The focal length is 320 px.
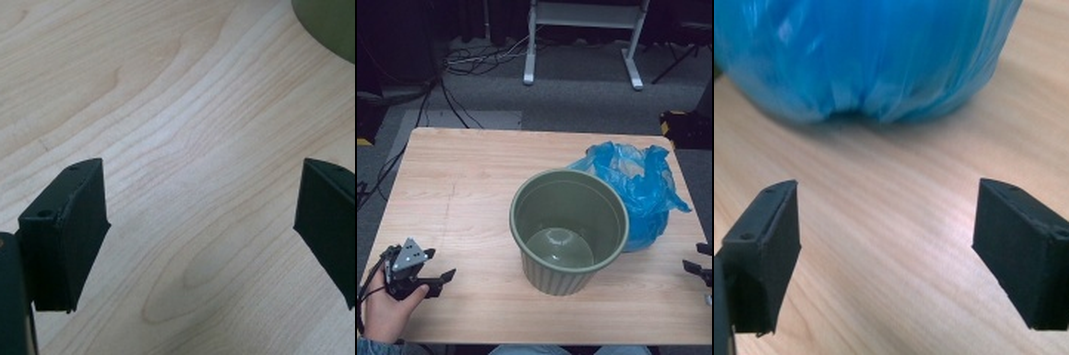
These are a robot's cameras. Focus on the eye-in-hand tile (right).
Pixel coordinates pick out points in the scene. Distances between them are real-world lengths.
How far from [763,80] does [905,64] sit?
76mm

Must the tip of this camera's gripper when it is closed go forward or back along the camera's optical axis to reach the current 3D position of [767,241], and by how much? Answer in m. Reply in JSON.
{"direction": "back", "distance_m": 0.045}

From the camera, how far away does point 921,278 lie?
16.2 centimetres

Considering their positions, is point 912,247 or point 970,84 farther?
point 970,84

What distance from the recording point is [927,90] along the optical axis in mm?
175

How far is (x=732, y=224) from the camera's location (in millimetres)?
172

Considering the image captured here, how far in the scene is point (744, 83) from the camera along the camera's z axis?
7.13 inches

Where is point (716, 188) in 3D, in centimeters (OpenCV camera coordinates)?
(-10.6, 0.7, 18.4)

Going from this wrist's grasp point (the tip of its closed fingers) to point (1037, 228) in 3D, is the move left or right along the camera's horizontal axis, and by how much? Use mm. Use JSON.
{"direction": "right", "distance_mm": 35}

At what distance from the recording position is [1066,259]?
2.83 inches

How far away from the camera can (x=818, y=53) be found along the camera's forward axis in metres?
0.149

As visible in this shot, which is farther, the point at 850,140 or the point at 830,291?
the point at 850,140

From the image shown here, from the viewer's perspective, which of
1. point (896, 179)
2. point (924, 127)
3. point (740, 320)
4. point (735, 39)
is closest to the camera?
point (740, 320)

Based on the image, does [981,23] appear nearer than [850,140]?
Yes

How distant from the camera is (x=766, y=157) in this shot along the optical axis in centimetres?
20.0

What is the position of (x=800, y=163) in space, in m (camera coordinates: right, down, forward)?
(-0.058, -0.009, 0.198)

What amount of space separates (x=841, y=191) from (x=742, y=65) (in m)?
0.088

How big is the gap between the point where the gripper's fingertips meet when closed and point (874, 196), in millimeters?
76

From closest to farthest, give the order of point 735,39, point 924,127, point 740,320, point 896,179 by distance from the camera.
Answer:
point 740,320
point 735,39
point 896,179
point 924,127

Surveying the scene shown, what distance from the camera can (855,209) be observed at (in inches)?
7.17

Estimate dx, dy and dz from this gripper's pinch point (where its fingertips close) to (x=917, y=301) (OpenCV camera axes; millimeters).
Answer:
(15, 53, 43)

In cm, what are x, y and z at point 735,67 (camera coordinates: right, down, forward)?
(-8.6, -6.1, 16.9)

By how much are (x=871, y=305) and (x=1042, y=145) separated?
147 mm

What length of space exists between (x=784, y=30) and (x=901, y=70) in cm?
5.7

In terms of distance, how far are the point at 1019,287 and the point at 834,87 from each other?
0.413ft

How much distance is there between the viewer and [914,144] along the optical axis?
8.33 inches

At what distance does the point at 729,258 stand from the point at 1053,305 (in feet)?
0.235
